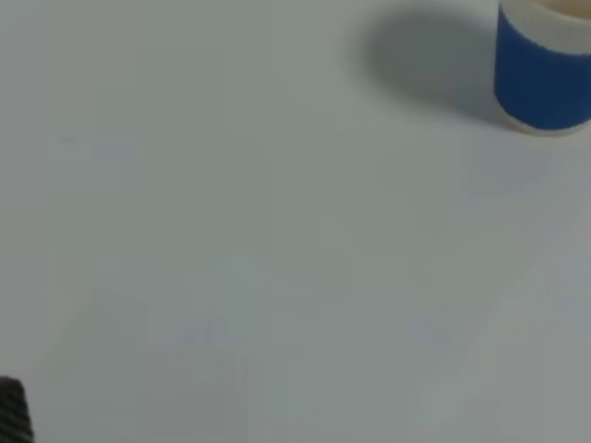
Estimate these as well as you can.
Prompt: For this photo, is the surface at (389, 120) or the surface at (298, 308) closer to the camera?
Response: The surface at (298, 308).

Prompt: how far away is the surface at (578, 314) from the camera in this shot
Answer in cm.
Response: 36.4cm.

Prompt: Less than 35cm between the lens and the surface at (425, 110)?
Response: No.

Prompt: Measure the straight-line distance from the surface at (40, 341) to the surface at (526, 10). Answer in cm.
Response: 24.9cm.

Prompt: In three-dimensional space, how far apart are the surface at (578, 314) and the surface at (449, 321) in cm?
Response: 5.5cm.

